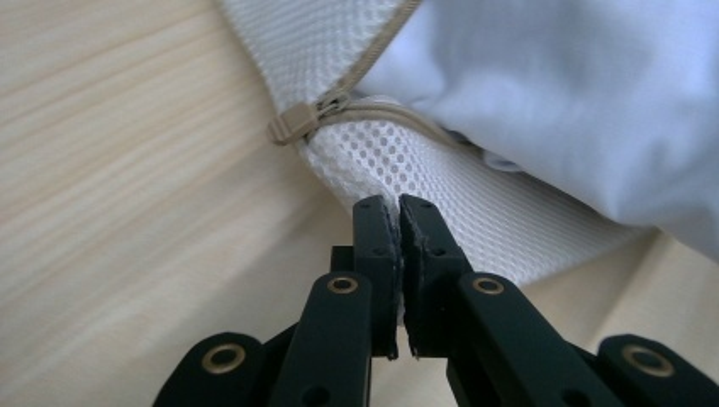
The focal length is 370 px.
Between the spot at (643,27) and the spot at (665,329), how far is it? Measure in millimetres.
119 millimetres.

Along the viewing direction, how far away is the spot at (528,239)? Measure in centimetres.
15.0 centimetres.

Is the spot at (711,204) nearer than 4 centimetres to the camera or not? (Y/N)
N.

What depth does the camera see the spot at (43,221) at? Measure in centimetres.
13.3 centimetres.

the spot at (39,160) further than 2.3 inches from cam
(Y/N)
Y.

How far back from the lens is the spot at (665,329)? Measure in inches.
5.9 inches.

